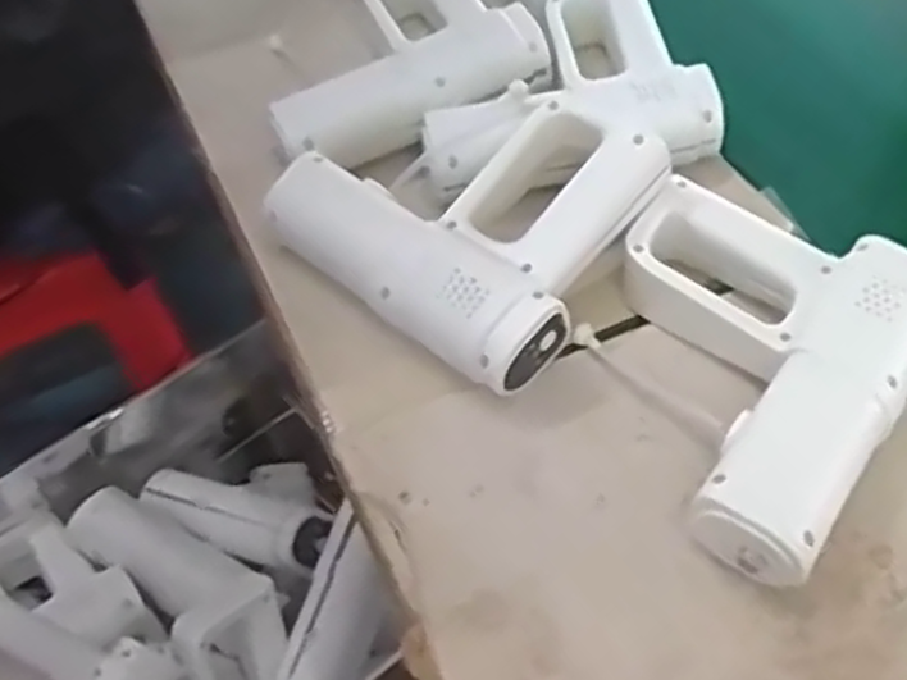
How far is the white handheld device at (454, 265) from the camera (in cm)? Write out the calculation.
Edge pixels: (291, 162), (564, 345)
True size ≈ 21.3 cm
Apparent size = √((564 - 291)² + (345 - 162)²) = 329 px
Focal length ≈ 980 px
Depth = focal length · true size / apparent size = 980 · 21.3 / 329 = 63.4 cm
